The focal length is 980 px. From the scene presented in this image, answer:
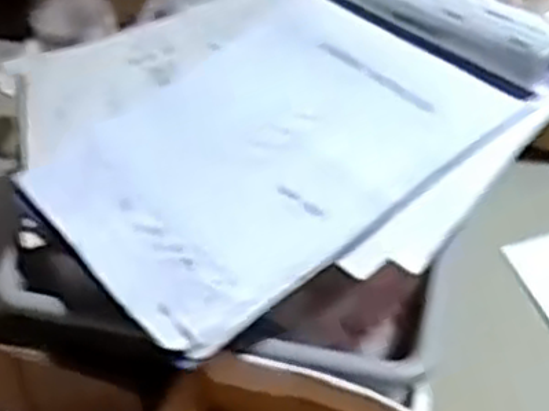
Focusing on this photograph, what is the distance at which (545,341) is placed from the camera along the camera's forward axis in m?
0.751

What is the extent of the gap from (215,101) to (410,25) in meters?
0.145

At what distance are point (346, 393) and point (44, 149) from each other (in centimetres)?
27.8

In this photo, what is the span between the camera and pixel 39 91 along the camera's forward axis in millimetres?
760

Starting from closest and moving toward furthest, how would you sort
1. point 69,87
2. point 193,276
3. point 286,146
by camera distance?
point 193,276 → point 286,146 → point 69,87

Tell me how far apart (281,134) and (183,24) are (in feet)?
0.654

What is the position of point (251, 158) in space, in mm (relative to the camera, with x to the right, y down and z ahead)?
(-15, -30, 635)

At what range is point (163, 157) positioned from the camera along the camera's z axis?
65.7cm

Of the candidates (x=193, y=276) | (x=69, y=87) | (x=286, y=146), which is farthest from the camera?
(x=69, y=87)

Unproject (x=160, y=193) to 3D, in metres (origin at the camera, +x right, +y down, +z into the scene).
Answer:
(-0.074, -0.008, 0.632)

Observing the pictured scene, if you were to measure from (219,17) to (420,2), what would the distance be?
183mm

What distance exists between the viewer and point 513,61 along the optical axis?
62.2cm

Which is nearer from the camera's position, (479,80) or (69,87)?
(479,80)

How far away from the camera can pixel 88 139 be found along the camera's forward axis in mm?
688

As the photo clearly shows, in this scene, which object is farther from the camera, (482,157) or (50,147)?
(50,147)

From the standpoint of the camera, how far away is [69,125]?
70.8 centimetres

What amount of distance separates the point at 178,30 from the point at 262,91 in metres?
0.138

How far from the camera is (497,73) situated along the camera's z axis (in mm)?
631

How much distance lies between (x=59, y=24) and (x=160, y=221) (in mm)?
349

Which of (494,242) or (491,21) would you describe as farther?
(494,242)

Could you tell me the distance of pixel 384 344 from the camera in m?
0.664

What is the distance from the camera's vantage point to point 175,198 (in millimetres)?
625

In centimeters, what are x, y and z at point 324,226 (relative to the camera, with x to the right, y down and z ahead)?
(2.9, 1.2, 57.5)
